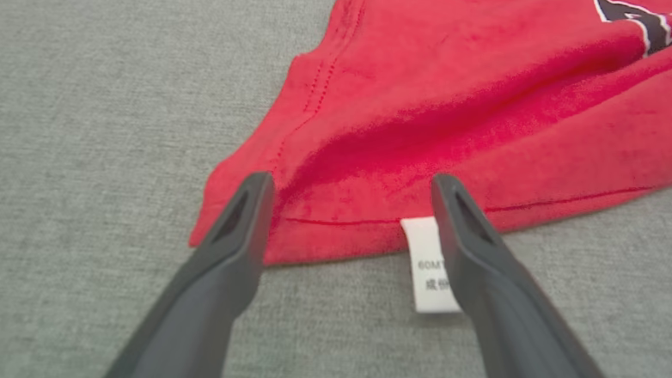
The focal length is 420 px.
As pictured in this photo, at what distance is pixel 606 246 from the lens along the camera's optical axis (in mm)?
133

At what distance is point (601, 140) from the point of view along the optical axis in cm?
14.6

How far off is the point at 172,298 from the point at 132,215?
3.00 inches

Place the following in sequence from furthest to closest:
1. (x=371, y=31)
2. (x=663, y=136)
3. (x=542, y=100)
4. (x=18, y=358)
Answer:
1. (x=371, y=31)
2. (x=542, y=100)
3. (x=663, y=136)
4. (x=18, y=358)

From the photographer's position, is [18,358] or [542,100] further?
[542,100]

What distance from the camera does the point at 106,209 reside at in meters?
0.14

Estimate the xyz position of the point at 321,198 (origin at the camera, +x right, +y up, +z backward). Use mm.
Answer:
(-5, -3, -141)

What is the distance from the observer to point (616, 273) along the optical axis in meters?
0.13

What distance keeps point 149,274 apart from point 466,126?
0.12 meters

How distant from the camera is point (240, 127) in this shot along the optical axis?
162 millimetres

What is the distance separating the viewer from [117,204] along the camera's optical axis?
5.53 inches

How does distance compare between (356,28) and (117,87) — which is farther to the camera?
(356,28)

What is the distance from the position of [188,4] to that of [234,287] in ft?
0.64

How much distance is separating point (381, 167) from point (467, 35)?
90mm

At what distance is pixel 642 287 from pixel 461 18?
0.15m

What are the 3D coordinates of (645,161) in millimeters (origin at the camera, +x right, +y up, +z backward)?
(115, 10, -147)

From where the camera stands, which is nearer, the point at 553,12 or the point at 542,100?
the point at 542,100

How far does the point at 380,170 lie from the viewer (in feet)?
0.49

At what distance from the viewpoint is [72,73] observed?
182 mm

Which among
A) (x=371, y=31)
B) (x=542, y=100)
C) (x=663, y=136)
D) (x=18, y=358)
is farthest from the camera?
(x=371, y=31)

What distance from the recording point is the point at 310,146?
0.464 ft

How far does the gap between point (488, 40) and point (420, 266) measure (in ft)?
0.42

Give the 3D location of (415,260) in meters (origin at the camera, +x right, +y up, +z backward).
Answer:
(0.022, -0.020, -0.117)
